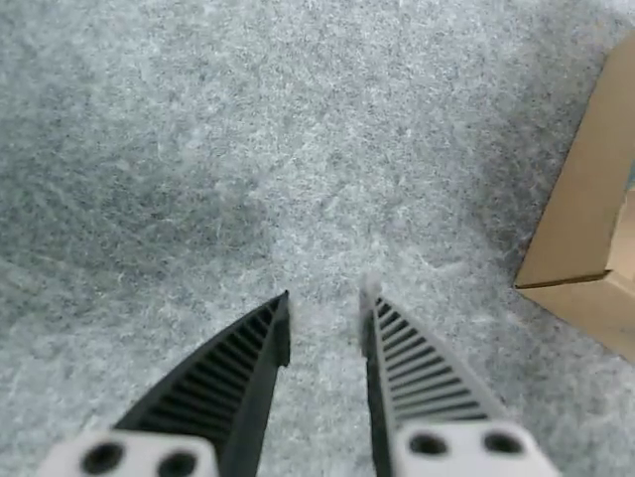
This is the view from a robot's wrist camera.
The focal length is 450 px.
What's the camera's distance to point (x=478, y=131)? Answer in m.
About 0.208 m from the camera.
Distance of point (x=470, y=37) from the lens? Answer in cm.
About 21.9 cm.
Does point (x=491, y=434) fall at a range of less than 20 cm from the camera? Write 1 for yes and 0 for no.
1
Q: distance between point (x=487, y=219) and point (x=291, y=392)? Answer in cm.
About 11.3 cm apart.
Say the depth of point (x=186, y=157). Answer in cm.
18.0 cm from the camera.
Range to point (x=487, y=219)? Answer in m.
It's roughly 0.200 m from the lens.
